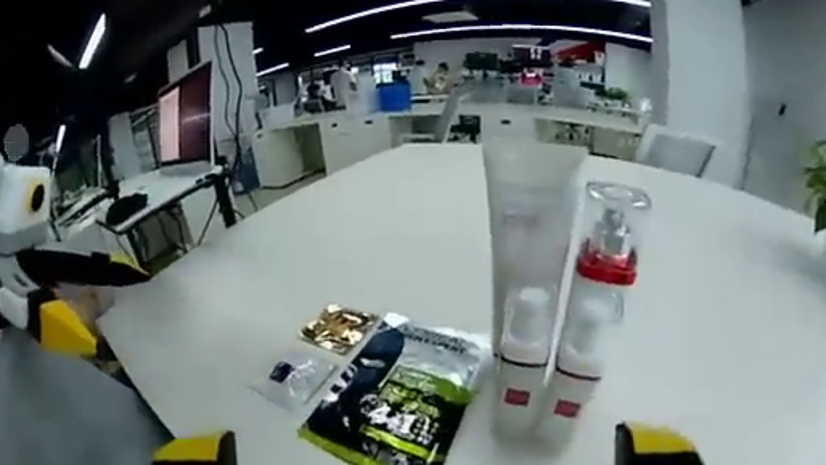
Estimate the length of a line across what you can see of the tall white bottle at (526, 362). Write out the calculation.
Physical span ≈ 2.6 cm
Edge pixels: (498, 359), (545, 365)
Span in pixels = √((545 - 498)² + (365 - 359)²) = 47 px
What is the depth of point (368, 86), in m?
2.668
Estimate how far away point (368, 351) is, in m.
0.306
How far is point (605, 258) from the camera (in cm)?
17.1
